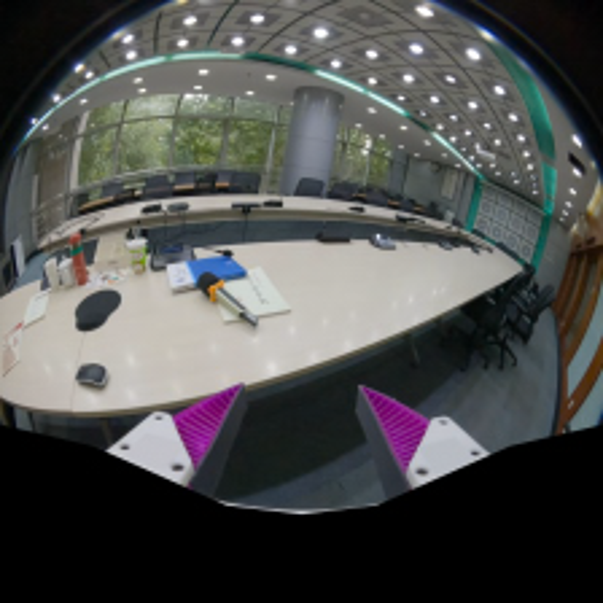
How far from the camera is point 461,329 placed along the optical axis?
196.3 centimetres

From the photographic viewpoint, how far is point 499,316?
1486mm

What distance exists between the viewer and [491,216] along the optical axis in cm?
597.3

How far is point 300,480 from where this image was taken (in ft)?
2.969

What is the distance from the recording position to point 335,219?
2560mm

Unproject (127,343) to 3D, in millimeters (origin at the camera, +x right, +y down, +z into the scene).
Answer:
(-469, 115, 498)

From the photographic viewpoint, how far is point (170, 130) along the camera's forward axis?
3.499m

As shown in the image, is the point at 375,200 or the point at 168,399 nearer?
the point at 168,399

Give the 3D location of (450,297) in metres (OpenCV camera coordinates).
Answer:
(0.790, -0.017, 1.070)

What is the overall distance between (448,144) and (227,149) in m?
5.931

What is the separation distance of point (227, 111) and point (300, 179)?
9.657ft

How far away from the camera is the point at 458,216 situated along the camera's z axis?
702.6 cm

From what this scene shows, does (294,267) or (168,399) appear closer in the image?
(168,399)

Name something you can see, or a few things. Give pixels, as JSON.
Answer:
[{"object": "flat black oval mat", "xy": [98, 310]}, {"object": "small dark computer mouse", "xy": [92, 375]}]

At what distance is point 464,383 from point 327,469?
1.384m

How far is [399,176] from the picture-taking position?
7.954 m

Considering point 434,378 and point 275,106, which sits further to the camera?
point 275,106

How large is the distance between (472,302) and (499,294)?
0.324 meters
